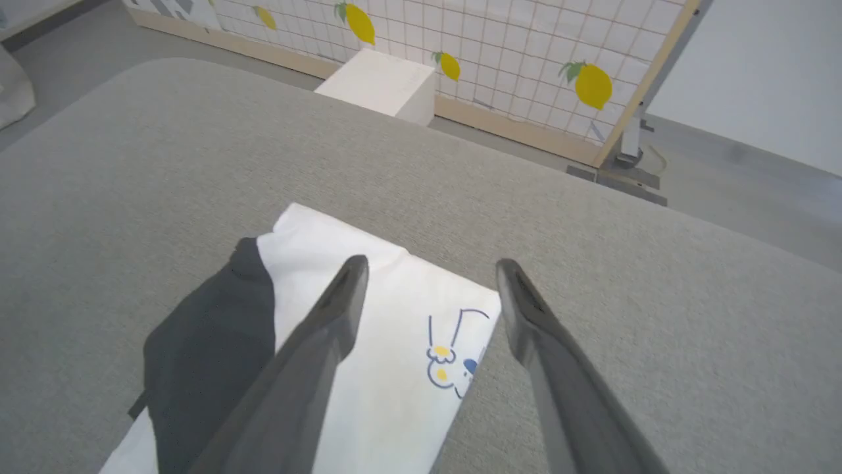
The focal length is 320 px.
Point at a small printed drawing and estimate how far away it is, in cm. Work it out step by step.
Location: (451, 370)
Opposite edges: (446, 389), (460, 309)
Apparent size = √((460 − 446)² + (389 − 309)²) = 81 px
True size ≈ 5.5 cm
Distance from the camera = focal length × true size ÷ apparent size = 320 × 5.5 ÷ 81 = 21.7 cm
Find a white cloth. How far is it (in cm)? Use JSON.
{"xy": [431, 311], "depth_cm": 23.8}
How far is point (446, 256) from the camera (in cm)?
27.2
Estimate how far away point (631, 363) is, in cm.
22.6
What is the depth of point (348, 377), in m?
0.216
